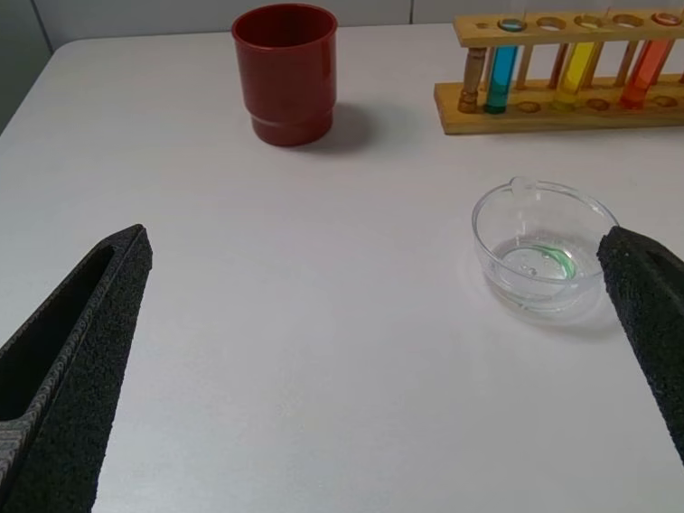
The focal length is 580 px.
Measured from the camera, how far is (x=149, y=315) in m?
0.366

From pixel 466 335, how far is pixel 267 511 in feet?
0.499

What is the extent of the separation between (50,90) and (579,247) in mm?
498

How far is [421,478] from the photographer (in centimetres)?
29.1

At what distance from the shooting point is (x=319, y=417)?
315 millimetres

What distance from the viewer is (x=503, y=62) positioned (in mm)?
464

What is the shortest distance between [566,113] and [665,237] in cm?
14.5

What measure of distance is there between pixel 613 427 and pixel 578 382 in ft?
0.097

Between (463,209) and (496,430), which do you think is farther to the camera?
(463,209)

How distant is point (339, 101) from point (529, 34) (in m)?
0.174

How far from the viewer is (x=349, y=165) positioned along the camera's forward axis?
0.469 meters

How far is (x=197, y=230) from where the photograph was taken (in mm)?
419

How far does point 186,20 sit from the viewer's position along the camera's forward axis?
25.16 inches

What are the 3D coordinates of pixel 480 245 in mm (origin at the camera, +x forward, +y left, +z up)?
(348, -82, 7)

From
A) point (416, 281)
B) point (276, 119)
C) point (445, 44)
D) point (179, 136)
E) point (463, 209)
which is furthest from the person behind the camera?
point (445, 44)

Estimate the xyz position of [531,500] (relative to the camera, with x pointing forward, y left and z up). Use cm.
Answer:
(28.3, -9.2, -11.9)

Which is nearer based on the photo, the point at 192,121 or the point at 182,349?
the point at 182,349

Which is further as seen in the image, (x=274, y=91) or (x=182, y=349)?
(x=274, y=91)

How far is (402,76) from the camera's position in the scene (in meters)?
0.565

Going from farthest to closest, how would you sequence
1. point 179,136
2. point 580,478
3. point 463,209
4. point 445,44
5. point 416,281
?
1. point 445,44
2. point 179,136
3. point 463,209
4. point 416,281
5. point 580,478

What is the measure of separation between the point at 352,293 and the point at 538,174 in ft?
0.623

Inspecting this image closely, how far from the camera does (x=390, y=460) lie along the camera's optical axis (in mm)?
298

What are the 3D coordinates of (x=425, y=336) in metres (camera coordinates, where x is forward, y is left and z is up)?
(0.352, -0.050, -0.048)
